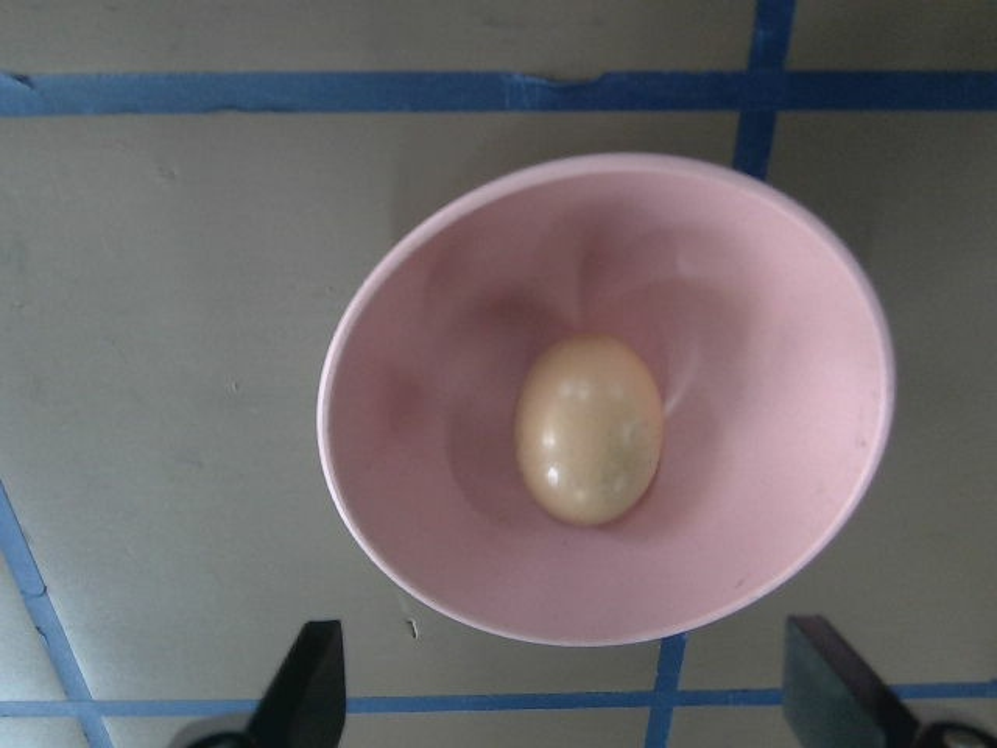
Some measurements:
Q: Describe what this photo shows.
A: A pink bowl with a single tan, egg-shaped object inside is seen from above. It sits on a greyish surface marked with strips of blue tape. Two dark gripper fingers show at the bottom edge of the photo.
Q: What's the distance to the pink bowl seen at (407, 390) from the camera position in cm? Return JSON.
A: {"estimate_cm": 19.9}
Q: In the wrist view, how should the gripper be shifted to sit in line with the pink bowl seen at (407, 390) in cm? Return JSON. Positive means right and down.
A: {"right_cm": -3.9, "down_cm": -4.9}
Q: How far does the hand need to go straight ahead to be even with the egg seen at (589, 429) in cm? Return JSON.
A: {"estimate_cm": 3.6}
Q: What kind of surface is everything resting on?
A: A flat greyish surface with lines of blue tape crossing it.
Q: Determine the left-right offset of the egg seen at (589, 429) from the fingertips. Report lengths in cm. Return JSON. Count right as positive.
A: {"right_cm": 1.1}
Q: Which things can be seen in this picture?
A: A pink bowl, a tan egg-shaped object, strips of blue tape and two dark gripper fingers.
